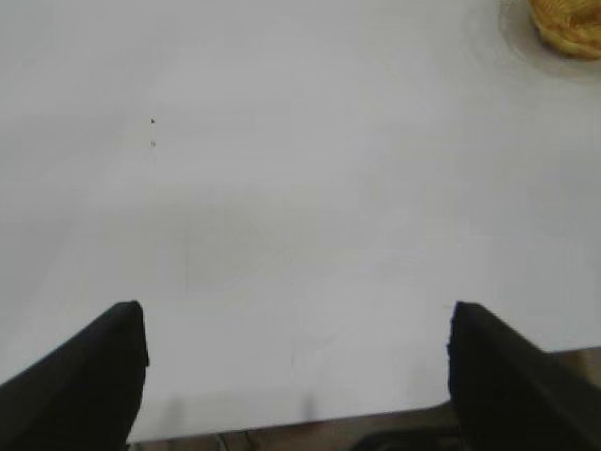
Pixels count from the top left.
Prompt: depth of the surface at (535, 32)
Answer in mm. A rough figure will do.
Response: 445

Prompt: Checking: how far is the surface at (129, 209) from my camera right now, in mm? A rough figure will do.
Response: 401

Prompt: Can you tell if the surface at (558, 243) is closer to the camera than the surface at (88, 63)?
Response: Yes

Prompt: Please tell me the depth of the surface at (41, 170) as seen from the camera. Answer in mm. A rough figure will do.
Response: 414

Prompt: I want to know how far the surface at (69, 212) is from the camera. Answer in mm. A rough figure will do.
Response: 401

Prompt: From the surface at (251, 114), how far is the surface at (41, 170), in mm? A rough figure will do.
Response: 166

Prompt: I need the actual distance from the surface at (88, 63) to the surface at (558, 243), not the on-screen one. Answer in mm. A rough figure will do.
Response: 389

